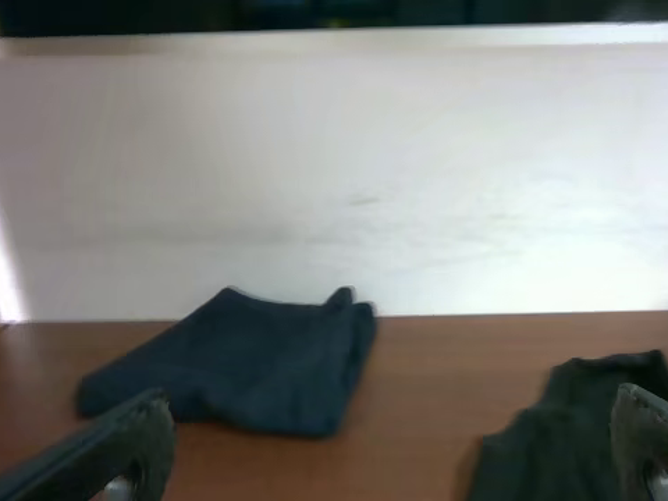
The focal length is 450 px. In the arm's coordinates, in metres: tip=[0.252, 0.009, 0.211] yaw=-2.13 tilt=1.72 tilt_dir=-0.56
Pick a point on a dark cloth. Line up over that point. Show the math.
Dark cloth: pixel (256, 363)
Spot straight below the gripper: below the picture
Gap right in the picture ~ -0.150 m
Gap up in the picture ~ 0.346 m
Picture right, in the arm's axes = (cos(yaw), sin(yaw)) = (cos(-2.13), sin(-2.13)) = (-0.531, -0.848)
Picture up, in the arm's axes = (-sin(yaw), cos(yaw)) = (0.848, -0.531)
Move = gap right * picture right + gap up * picture up = -0.150 * (-0.531, -0.848) + 0.346 * (0.848, -0.531) = (0.373, -0.057) m
New position = tip + move = (0.252, 0.009) + (0.373, -0.057) = (0.625, -0.048) m
Length of the move = sqrt(0.373**2 + (-0.057)**2) = 0.377 m
Already lined up (within 0.02 m)? 0.377 >= 0.02, so no
